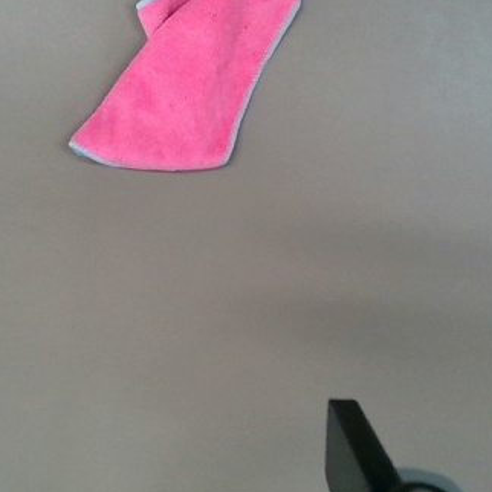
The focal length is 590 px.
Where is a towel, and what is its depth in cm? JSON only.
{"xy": [216, 19], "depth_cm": 52.3}
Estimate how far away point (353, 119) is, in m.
0.57
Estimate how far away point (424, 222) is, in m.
0.59
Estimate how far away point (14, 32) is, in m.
0.54
